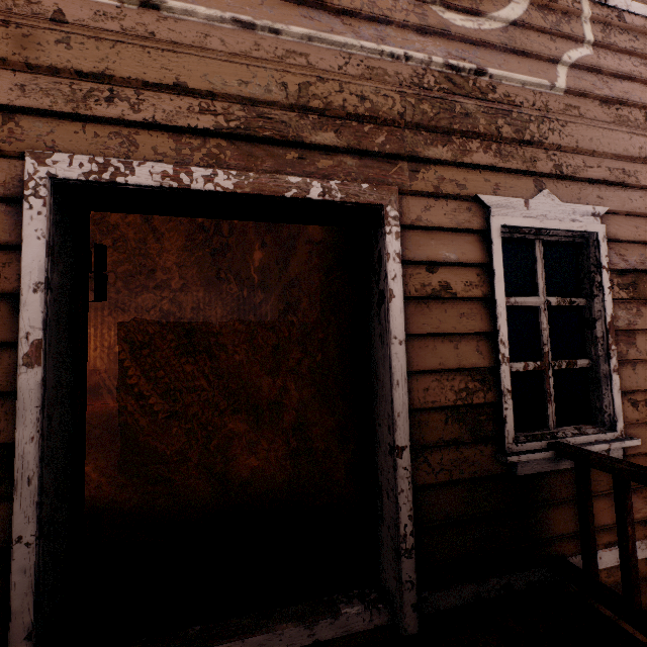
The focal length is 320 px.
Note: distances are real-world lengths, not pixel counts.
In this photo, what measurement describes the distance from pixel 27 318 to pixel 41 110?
0.98 m

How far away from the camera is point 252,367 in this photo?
407 centimetres

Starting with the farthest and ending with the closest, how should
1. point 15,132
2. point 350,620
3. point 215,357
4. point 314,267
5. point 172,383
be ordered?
point 215,357 > point 314,267 > point 172,383 > point 350,620 > point 15,132

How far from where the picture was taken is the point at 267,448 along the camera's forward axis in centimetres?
398

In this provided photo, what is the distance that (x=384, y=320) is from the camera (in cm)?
176

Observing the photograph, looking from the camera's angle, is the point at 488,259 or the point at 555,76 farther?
the point at 555,76

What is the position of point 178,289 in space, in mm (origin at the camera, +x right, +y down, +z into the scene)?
(-5700, -1331, 12711)

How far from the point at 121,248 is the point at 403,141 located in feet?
26.1

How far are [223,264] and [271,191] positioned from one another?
8.48 meters

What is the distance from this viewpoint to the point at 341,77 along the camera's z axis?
6.23 ft

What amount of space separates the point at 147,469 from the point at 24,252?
3.08 meters

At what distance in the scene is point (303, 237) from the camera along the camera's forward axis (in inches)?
193

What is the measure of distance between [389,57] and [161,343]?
3.48 meters

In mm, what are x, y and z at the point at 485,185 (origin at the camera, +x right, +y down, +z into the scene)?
(1042, -886, 2078)

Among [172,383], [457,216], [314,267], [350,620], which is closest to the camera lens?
[350,620]

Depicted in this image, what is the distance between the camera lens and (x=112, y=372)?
11961 mm

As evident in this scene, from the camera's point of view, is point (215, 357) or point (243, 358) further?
point (215, 357)

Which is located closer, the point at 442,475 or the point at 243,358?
the point at 442,475

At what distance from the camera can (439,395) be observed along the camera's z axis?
1885 mm

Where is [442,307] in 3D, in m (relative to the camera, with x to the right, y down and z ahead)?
(0.71, -0.09, 1.94)

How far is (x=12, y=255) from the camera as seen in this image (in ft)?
4.72

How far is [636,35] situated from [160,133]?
365 centimetres

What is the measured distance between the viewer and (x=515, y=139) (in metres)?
2.16
